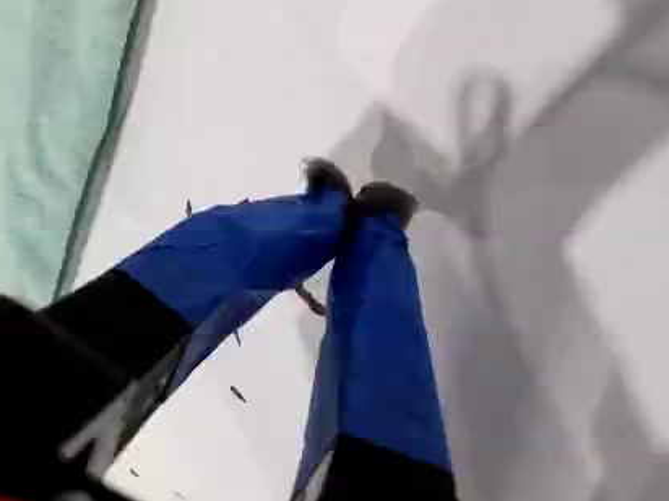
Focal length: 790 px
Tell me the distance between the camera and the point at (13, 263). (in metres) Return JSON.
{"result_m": 0.30}
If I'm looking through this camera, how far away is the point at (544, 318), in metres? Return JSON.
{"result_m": 0.17}
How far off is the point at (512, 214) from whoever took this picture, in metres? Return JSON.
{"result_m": 0.17}
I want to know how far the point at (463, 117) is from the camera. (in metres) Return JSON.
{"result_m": 0.18}
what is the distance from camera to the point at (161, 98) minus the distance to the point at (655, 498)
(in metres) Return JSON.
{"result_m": 0.07}
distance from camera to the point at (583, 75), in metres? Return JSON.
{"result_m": 0.16}
